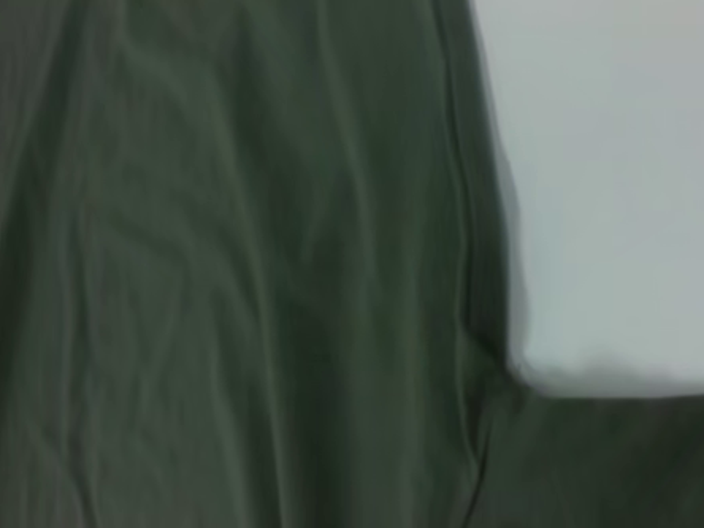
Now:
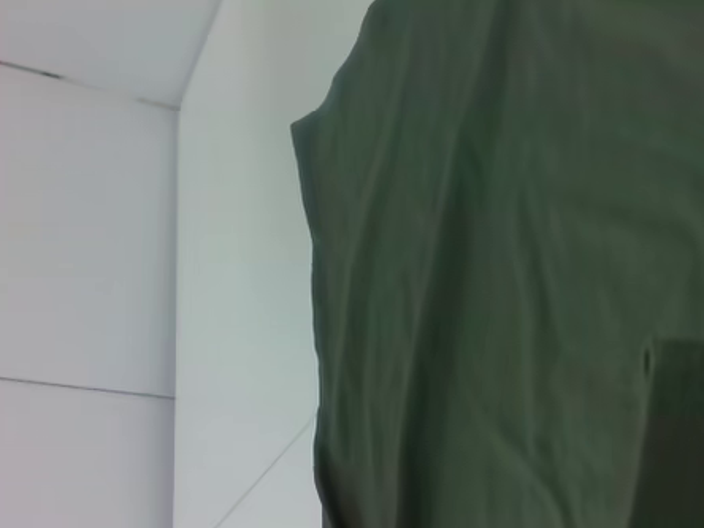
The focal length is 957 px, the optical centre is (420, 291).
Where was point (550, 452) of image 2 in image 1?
[78, 447]
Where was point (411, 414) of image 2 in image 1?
out of view
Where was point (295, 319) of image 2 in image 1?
out of view
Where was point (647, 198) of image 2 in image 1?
[159, 223]
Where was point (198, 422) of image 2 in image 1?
out of view
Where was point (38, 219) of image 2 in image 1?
out of view
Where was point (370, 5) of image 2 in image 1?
out of view
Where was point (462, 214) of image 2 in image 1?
[25, 228]
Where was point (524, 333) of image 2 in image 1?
[66, 340]
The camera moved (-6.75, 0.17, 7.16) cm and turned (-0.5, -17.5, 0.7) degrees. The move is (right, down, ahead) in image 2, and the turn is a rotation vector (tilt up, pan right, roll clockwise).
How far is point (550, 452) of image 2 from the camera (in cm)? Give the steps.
In image 1: (78, 447)
Lens distortion: small
Corrected for the turn = (78, 447) rotated by (0.5, 17.5, -0.7) degrees = (386, 432)
Shift in x = 386 - 550 = -164 px
Pixels from centre = 386 - 420 = -34 px
Depth = (focal length · move right - pixels from centre · move ahead) / shift = (957 · (-6.75) - (-34) · 7.16) / (-164) = (-6459.75 - (-243.44)) / (-164) = -6216.31 / (-164) = 37.9 cm
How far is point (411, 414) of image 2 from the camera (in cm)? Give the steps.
In image 1: out of view, so can't triangulate
Depth ≈ 48.7 cm
